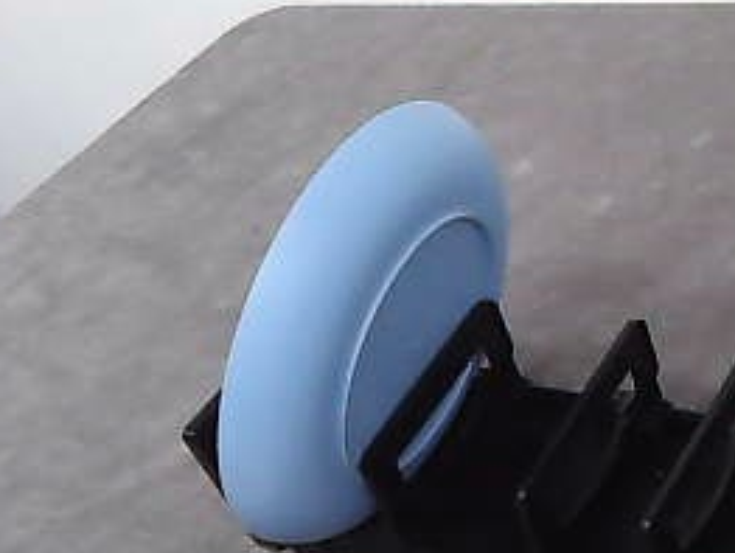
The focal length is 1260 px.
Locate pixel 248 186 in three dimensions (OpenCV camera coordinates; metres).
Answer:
(-0.083, -0.063, 0.927)

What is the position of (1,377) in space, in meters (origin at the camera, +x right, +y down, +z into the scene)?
(-0.232, 0.066, 0.851)

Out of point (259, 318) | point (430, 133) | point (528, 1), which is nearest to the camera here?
point (259, 318)

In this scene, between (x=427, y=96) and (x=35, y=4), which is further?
(x=35, y=4)

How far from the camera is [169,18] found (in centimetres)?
128.7

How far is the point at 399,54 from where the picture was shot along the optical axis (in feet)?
3.294

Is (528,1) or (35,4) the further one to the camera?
(35,4)

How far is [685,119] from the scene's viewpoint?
2.533 feet

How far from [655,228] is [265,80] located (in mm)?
455

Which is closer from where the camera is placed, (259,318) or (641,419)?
(259,318)

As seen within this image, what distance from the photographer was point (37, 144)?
5.366 ft

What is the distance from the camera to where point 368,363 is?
51.2 centimetres

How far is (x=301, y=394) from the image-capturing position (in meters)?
0.486

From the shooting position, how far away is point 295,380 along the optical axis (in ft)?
1.582

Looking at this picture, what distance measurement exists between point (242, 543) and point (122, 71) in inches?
34.01

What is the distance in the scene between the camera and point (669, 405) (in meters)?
0.561

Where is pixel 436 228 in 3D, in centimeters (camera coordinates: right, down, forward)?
(2.8, -1.9, 51.8)

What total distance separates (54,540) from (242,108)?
440 millimetres

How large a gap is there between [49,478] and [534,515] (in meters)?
0.351

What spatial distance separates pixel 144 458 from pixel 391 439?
227mm

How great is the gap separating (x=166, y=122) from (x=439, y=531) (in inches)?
23.22

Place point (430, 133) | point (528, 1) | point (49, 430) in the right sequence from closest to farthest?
point (430, 133), point (49, 430), point (528, 1)

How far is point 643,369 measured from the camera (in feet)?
1.783
